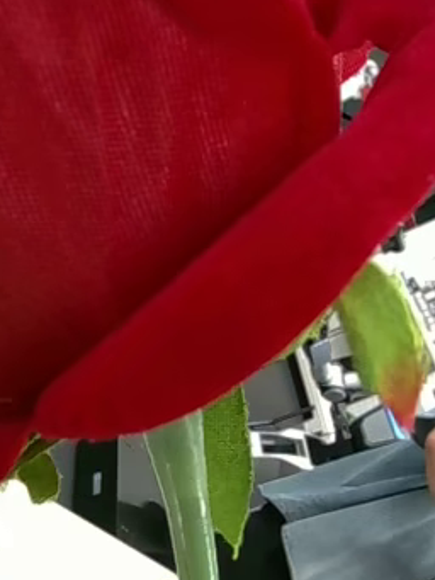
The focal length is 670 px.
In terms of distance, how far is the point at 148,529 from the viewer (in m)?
2.232

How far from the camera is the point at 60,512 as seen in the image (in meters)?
0.786

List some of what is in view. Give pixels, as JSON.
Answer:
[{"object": "red flower", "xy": [51, 125]}]

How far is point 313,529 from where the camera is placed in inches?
51.82

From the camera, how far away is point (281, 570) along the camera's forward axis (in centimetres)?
131.2

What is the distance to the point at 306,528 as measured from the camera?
1.319 m

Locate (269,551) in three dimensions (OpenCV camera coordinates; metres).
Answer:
(0.106, 0.534, 1.329)

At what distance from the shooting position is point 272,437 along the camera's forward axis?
87.51 inches

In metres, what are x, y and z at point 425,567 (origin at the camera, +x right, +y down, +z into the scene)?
(0.406, 0.542, 1.275)

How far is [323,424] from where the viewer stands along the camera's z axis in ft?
9.797

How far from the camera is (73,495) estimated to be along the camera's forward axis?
7.247ft
